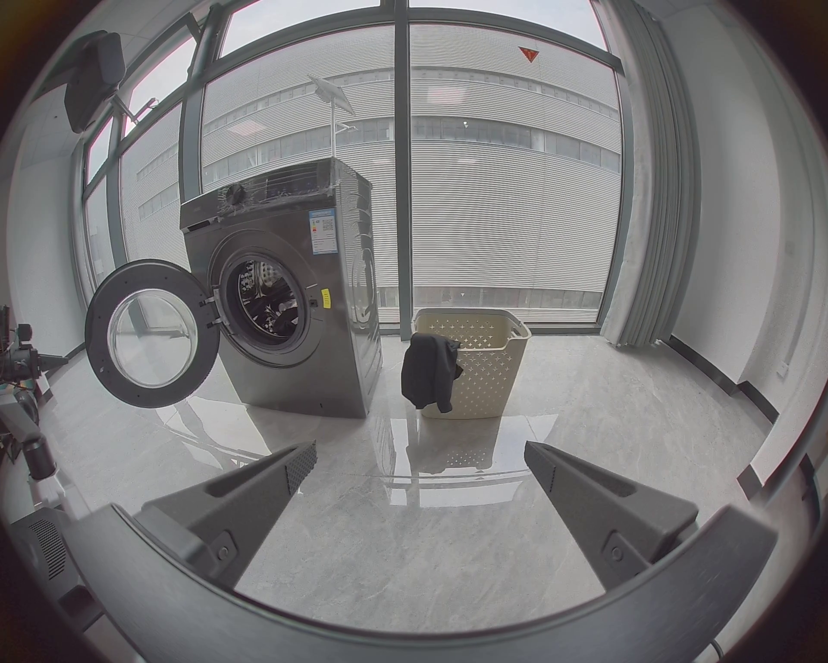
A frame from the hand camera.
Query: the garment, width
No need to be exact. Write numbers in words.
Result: sixteen centimetres
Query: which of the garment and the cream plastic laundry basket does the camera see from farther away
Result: the cream plastic laundry basket
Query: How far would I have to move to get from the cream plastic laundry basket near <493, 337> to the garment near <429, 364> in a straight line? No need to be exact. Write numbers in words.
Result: thirty-eight centimetres
